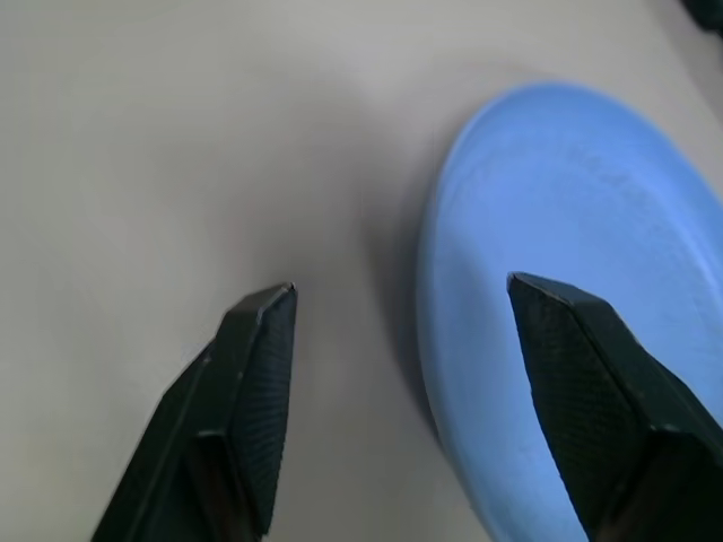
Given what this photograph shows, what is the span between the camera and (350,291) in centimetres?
12.6

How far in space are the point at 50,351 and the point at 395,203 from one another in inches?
3.99

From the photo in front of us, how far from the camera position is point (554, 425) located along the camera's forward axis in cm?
7.9

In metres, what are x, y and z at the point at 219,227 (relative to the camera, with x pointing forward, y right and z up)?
(0.117, -0.036, 0.011)

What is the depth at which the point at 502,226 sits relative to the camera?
162 millimetres

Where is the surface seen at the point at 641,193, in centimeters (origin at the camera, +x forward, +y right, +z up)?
(20.7, 13.4, 3.6)

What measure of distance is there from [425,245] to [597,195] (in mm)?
112

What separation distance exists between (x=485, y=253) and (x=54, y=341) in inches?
4.89

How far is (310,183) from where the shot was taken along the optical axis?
0.436 ft

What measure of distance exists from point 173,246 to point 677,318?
21.7cm

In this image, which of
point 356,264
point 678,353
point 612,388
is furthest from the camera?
point 678,353

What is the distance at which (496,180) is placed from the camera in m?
0.166

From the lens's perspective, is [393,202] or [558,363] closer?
[558,363]

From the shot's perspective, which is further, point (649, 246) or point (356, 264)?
point (649, 246)

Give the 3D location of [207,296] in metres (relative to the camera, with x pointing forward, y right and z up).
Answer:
(0.110, -0.037, -0.006)

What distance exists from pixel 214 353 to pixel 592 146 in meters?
0.192

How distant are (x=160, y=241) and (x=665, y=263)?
21.9 centimetres

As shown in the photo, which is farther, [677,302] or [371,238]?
[677,302]

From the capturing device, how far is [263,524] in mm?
70

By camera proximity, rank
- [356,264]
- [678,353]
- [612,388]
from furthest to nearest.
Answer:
[678,353] → [356,264] → [612,388]

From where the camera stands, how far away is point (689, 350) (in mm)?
202

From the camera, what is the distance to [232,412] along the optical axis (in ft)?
0.202

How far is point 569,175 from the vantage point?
0.634 feet
